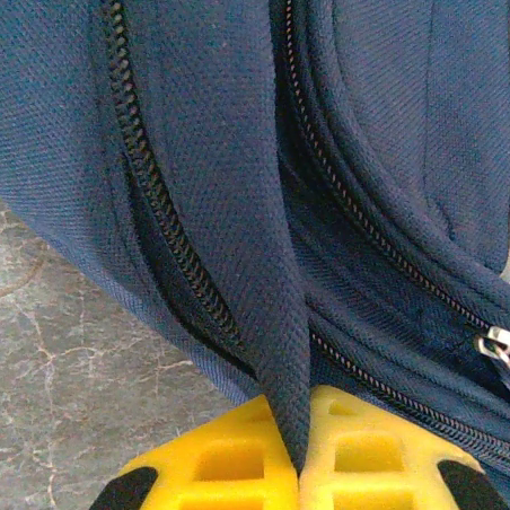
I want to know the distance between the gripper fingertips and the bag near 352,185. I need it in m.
The fingertips are 0.050m from the bag near 352,185.
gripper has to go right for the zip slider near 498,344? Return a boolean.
True
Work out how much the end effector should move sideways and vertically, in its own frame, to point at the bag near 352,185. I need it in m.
You'd move 0.009m right and 0.042m up.
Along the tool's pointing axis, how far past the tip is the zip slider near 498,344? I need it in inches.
0.9in forward.
